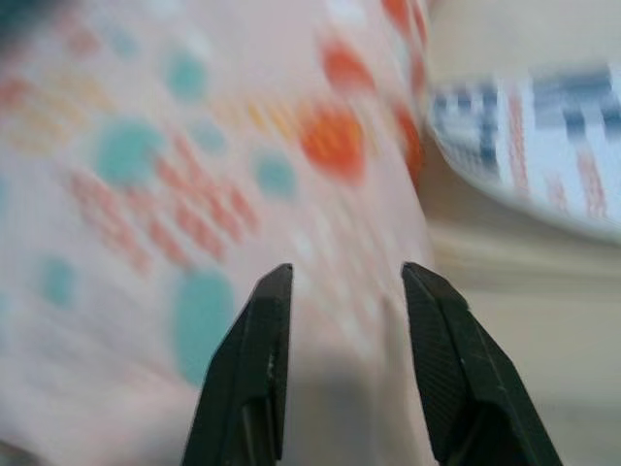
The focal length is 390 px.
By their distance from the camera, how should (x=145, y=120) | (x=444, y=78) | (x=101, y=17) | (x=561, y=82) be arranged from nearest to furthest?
(x=145, y=120)
(x=101, y=17)
(x=561, y=82)
(x=444, y=78)

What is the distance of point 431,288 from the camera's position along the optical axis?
0.091 m

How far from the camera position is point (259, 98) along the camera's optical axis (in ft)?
0.519

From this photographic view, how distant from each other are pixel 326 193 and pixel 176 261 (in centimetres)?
6.0

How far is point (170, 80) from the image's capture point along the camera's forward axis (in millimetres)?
154

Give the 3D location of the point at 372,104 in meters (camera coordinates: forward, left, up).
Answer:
(0.174, -0.027, 0.054)

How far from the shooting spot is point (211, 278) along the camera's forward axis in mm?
126

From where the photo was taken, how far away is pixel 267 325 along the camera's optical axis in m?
0.080

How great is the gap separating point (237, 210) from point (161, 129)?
0.042m

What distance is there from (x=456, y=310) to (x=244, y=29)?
0.146 meters

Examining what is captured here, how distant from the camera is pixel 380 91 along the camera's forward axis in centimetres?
18.1

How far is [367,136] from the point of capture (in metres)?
0.162

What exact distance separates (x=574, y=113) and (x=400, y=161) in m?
0.099

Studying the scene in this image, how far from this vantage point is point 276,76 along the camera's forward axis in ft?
0.535

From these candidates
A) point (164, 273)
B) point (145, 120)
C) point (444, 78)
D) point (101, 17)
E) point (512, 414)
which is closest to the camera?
point (512, 414)

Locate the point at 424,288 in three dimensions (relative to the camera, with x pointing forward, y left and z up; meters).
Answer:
(0.093, -0.027, -0.015)

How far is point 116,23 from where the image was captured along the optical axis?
171mm

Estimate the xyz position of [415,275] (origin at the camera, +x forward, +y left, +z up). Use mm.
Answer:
(100, -27, -12)

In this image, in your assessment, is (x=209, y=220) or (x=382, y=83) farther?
(x=382, y=83)

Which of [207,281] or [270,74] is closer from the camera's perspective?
[207,281]

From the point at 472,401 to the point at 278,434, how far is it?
0.123 feet

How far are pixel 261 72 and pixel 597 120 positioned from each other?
0.162m

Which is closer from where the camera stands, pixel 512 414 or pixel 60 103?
pixel 512 414
